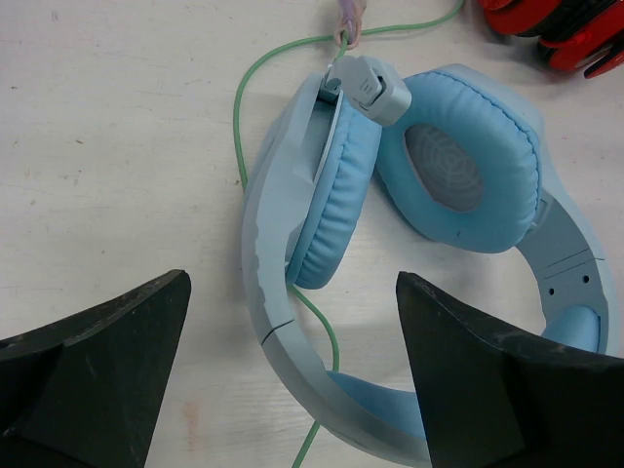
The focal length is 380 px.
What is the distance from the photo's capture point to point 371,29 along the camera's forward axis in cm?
28.3

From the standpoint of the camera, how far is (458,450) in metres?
0.096

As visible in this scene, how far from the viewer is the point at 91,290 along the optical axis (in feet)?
0.702

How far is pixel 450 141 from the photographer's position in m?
0.212

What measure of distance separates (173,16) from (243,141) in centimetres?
9.7

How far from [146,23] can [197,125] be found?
7.5 centimetres

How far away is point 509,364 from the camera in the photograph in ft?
0.237

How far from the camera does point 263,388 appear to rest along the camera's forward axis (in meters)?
0.228

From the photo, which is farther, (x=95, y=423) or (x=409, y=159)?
(x=409, y=159)

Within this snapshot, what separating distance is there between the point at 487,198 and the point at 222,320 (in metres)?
0.165

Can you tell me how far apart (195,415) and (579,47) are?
1.179 ft

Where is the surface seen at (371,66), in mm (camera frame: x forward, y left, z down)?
(115, -20, -52)

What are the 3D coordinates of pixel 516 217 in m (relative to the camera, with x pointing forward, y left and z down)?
(0.199, -0.111, -0.010)

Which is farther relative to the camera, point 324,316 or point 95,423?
point 324,316

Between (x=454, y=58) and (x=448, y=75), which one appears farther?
(x=454, y=58)

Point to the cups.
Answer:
(336, 185)

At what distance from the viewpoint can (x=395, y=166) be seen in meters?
0.245

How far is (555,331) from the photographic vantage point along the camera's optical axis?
7.52 inches

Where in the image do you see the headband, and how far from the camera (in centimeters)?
(278, 312), 14.8 centimeters
